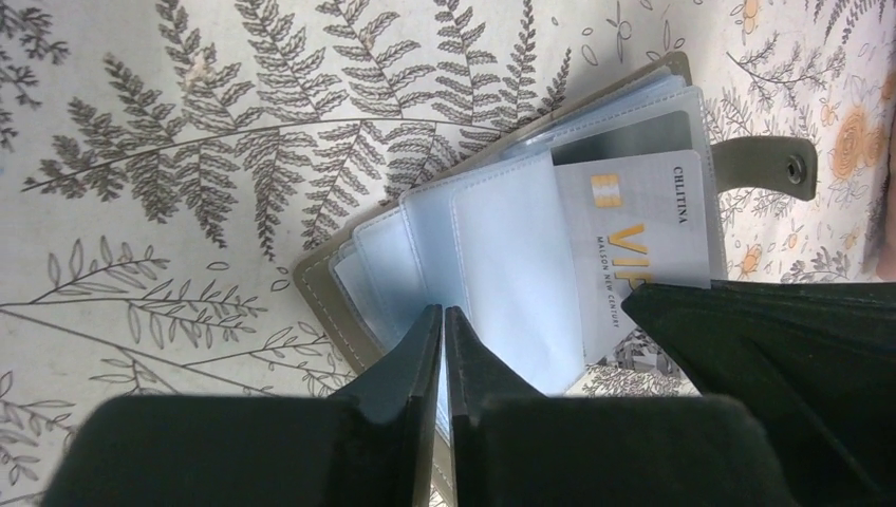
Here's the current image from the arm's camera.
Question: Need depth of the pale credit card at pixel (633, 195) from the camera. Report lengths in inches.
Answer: 5 inches

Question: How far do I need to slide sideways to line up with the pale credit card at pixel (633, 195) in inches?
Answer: 2 inches right

